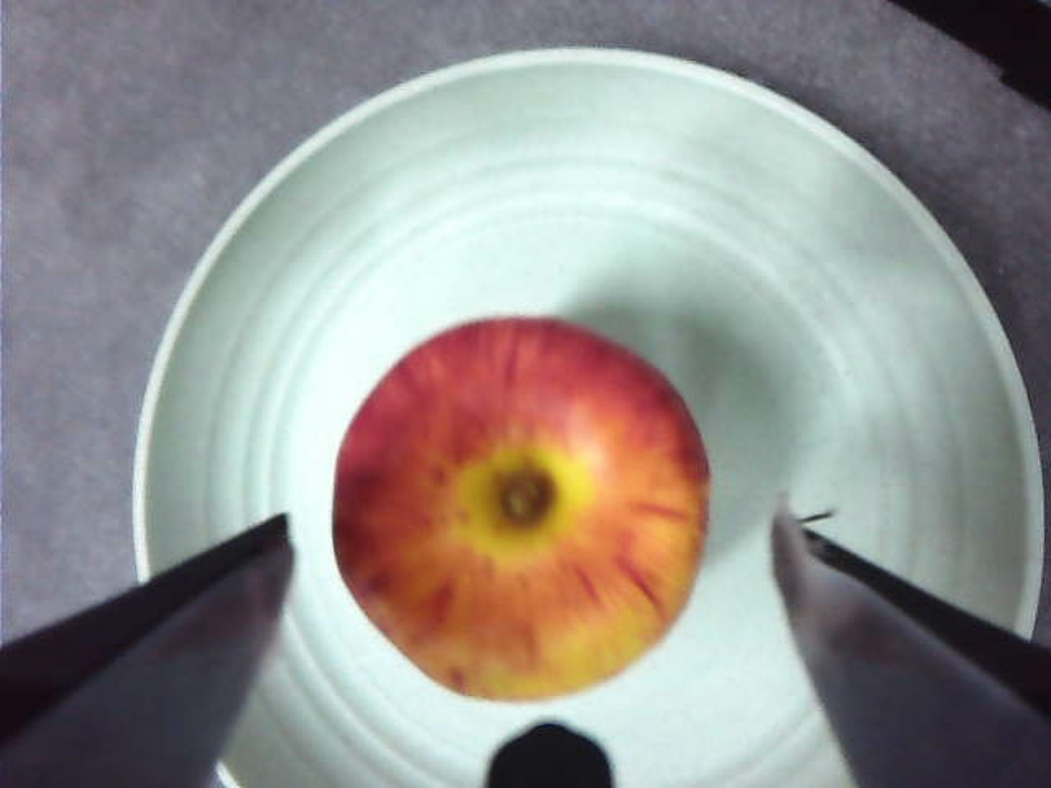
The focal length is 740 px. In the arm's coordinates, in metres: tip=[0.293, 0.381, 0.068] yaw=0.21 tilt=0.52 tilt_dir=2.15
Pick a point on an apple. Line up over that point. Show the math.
Apple: at (519, 513)
Spot straight below the gripper: (537, 534)
Offset right in the image ~ 0.000 m
Offset up in the image ~ 0.005 m
Image right, in the arm's axes = (cos(yaw), sin(yaw)) = (cos(0.21), sin(0.21)) = (0.978, 0.208)
Image up, in the arm's axes = (-sin(yaw), cos(yaw)) = (-0.208, 0.978)
Move = offset right * image right + offset up * image up = 0.000 * (0.978, 0.208) + 0.005 * (-0.208, 0.978) = (-0.001, 0.005) m
Goal = tip + move = (0.293, 0.381) + (-0.001, 0.005) = (0.292, 0.386) m
Distance to move = sqrt((-0.001)**2 + 0.005**2) = 0.005 m
Lined up before the move (within 0.02 m)? 0.005 < 0.02, so yes
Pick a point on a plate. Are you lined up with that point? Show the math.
Plate: at (647, 197)
Spot straight below the gripper: (537, 534)
Offset right in the image ~ 0.018 m
Offset up in the image ~ 0.077 m
Image right, in the arm's axes = (cos(yaw), sin(yaw)) = (cos(0.21), sin(0.21)) = (0.978, 0.208)
Image up, in the arm's axes = (-sin(yaw), cos(yaw)) = (-0.208, 0.978)
Move = offset right * image right + offset up * image up = 0.018 * (0.978, 0.208) + 0.077 * (-0.208, 0.978) = (0.002, 0.079) m
Goal = tip + move = (0.293, 0.381) + (0.002, 0.079) = (0.295, 0.460) m
Distance to move = sqrt(0.002**2 + 0.079**2) = 0.079 m
Lined up (within 0.02 m)? 0.079 >= 0.02, so no
